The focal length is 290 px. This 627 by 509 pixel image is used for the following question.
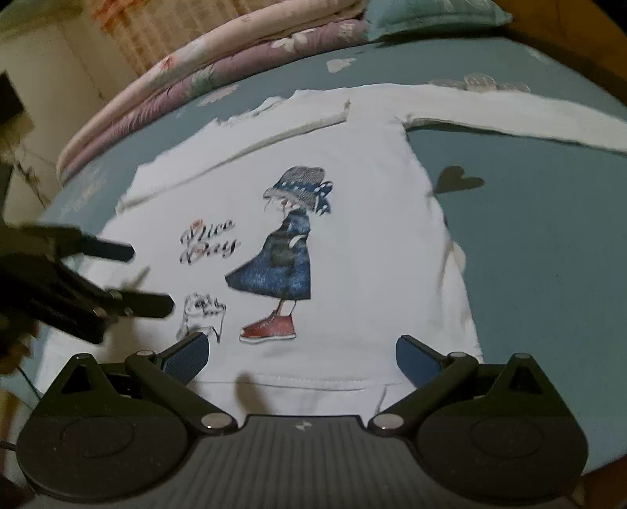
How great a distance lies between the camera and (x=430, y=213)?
0.629ft

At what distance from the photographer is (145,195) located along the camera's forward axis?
406 mm

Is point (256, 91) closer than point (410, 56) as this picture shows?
No

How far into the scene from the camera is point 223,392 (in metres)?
0.17

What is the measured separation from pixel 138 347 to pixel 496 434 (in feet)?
0.81

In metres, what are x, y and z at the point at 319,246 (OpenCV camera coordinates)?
(0.012, -0.017, 0.215)

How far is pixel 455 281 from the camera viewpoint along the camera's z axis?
6.12 inches

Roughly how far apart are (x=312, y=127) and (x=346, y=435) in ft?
1.17

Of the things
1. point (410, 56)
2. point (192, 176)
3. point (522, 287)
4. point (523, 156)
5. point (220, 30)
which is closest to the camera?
point (522, 287)

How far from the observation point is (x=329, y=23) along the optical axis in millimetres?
673

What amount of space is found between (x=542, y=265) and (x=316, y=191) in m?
0.19

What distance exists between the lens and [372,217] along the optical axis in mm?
213

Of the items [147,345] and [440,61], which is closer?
[147,345]

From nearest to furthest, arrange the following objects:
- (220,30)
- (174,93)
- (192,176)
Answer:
1. (192,176)
2. (220,30)
3. (174,93)

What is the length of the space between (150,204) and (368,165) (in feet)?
1.02

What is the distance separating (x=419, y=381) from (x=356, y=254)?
0.353 feet

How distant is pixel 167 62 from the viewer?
2.548 feet

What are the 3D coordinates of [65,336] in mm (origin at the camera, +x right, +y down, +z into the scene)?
(-294, 85, 266)

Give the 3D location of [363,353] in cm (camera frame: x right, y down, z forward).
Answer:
(3.3, 4.6, 15.3)

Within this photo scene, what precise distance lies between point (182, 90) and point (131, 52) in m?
1.91

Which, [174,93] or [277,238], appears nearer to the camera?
[277,238]

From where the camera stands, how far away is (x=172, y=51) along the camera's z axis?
1.81 meters

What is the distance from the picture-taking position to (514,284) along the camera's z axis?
14.0 cm
